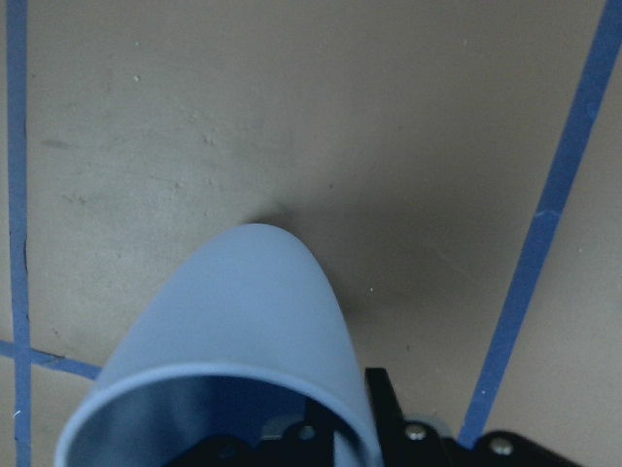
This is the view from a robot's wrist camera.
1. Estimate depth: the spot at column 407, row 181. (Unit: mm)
185
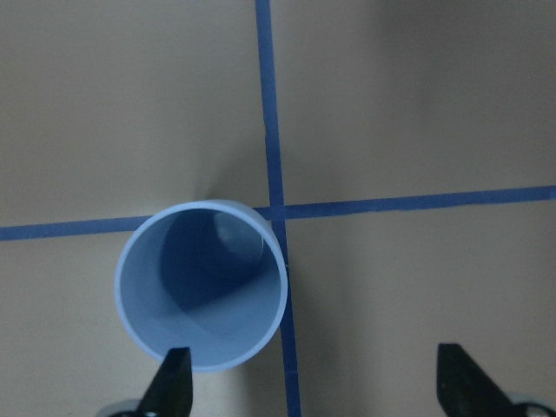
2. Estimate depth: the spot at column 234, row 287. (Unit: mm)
274
